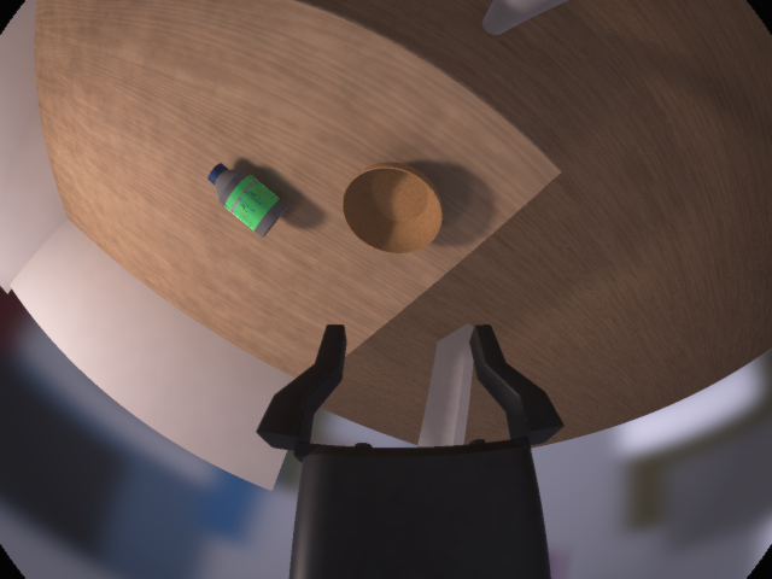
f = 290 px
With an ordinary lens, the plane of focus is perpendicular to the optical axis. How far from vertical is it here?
41 deg
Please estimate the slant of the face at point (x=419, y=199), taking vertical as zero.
90 deg
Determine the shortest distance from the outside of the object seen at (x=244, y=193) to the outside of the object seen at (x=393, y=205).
0.096 metres
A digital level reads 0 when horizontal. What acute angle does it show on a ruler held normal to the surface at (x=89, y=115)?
90 deg
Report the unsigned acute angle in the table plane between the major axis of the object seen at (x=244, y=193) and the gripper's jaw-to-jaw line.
43 deg
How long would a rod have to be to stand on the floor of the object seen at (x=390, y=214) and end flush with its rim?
0.041 metres
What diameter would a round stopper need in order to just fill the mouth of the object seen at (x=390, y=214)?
0.108 metres
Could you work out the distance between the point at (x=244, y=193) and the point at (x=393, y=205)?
0.194 metres
